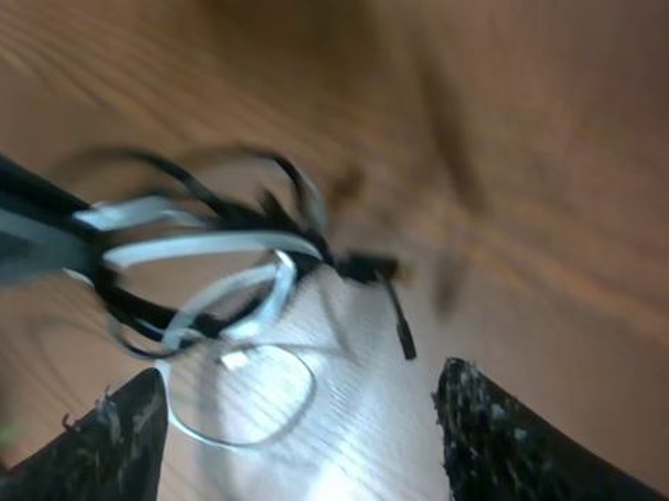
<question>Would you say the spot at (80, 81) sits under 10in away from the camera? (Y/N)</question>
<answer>N</answer>
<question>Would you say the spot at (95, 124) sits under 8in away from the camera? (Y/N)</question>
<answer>N</answer>
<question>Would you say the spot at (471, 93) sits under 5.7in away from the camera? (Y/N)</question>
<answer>N</answer>
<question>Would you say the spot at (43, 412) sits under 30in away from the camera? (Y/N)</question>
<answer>Y</answer>
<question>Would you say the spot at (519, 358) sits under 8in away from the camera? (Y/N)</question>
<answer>N</answer>
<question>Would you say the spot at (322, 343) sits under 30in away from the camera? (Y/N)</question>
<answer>Y</answer>
